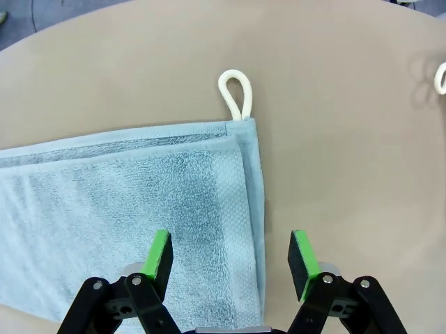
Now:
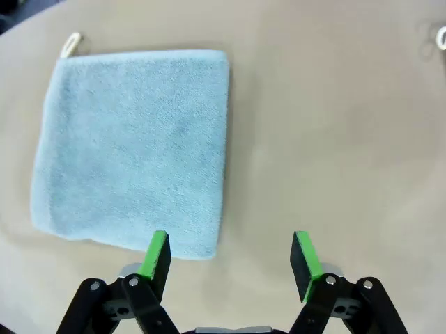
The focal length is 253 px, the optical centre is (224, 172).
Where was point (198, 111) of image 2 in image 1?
[131, 201]
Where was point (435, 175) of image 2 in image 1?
[419, 247]
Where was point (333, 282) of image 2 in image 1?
on the gripper
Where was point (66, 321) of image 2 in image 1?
on the gripper
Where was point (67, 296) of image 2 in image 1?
out of view
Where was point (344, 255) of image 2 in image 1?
out of view
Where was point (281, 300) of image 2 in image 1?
out of view
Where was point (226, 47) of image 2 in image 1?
[159, 121]
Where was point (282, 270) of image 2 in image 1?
out of view
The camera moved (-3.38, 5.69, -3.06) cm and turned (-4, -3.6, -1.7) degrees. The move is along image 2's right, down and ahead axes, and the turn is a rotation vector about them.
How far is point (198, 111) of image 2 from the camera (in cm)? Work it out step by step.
Match in image 1: (131, 201)
Lens distortion: too large to triangulate
Depth by eye ≈ 20.4 cm
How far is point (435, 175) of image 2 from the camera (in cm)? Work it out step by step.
Match in image 1: (419, 247)
Lens distortion: too large to triangulate
Depth by eye ≈ 19.4 cm
